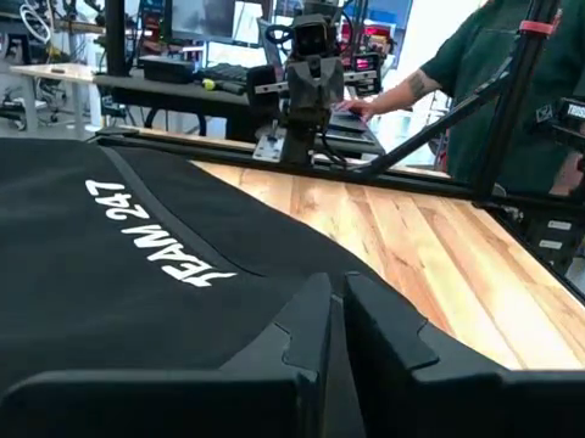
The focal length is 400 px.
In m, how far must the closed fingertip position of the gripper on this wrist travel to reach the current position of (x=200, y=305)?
0.124

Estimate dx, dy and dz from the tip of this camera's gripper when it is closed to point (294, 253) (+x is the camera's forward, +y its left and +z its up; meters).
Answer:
(0.231, 0.011, -0.010)

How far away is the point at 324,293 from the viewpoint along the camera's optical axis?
3.59 inches

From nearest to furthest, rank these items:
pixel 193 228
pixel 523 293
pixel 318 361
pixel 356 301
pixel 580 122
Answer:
pixel 318 361 → pixel 356 301 → pixel 193 228 → pixel 523 293 → pixel 580 122

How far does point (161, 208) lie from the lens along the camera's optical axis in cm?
35.8

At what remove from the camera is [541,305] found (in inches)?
17.26

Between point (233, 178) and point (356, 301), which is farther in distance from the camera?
point (233, 178)

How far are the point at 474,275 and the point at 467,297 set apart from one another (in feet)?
0.188

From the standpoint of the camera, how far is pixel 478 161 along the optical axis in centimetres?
73.8

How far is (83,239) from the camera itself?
0.909ft

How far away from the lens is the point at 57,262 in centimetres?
24.2

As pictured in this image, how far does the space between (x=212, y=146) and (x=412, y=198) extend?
1.351 feet

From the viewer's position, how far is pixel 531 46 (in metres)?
0.638

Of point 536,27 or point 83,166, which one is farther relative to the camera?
point 536,27

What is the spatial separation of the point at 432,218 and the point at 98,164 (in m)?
0.483

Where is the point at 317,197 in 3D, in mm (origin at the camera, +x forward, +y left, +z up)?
(638, -41, 34)

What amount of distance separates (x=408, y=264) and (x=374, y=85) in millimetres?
277

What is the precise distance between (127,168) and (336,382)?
326mm

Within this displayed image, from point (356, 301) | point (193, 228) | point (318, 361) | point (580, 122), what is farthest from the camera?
point (580, 122)

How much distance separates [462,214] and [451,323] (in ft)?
1.061

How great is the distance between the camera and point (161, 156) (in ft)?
1.553

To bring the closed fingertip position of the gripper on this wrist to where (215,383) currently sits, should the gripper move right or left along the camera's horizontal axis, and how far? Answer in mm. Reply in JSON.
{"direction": "left", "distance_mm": 20}

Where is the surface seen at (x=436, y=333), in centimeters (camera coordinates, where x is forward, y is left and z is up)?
(7.0, -2.6, -2.1)

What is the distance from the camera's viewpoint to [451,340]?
65mm

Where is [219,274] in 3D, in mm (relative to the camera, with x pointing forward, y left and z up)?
(256, 47, -36)

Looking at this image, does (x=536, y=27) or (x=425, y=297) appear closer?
(x=425, y=297)

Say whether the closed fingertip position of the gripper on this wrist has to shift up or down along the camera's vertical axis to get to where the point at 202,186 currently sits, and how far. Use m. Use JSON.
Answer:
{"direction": "up", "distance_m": 0.055}
